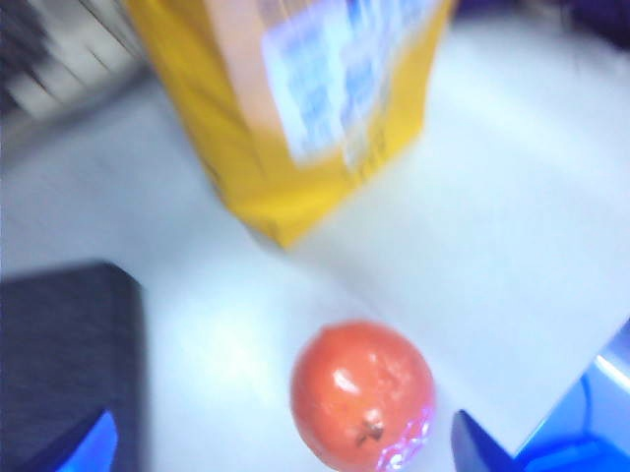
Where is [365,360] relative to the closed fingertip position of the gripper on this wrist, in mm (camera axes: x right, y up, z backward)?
(30, -21, -120)

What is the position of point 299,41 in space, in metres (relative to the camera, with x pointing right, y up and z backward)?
(-0.008, 0.070, -0.159)

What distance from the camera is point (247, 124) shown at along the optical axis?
191 millimetres

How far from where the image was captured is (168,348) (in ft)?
0.968

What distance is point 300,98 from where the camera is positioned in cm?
18.6

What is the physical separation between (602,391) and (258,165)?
243 millimetres

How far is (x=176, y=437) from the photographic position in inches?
10.71

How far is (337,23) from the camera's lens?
16.8 centimetres

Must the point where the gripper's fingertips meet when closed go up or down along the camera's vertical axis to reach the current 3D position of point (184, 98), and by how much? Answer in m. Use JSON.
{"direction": "up", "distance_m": 0.099}

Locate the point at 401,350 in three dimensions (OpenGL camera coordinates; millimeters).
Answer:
(39, -58, -227)

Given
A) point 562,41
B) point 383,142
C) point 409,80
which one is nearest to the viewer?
point 409,80

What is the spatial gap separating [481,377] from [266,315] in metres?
0.142

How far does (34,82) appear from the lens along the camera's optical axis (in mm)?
373

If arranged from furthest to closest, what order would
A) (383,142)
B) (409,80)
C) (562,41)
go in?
(562,41), (383,142), (409,80)

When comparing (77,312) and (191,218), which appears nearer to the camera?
(77,312)

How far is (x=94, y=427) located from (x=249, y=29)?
117 millimetres

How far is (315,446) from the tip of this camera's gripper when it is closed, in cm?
13.1

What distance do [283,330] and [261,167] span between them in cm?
11.7

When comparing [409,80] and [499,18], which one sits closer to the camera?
[409,80]

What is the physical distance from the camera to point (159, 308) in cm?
30.7

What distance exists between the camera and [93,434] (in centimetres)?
8.5

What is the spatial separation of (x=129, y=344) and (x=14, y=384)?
0.067 metres

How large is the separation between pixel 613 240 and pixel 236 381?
10.64 inches

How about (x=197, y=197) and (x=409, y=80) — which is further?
(x=197, y=197)

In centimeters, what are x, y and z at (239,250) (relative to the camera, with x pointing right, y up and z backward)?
(-6.0, -0.9, -32.2)

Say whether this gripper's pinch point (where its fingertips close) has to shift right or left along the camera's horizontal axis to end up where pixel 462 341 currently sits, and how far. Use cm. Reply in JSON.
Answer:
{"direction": "right", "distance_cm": 9.8}

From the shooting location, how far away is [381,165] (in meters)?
0.340
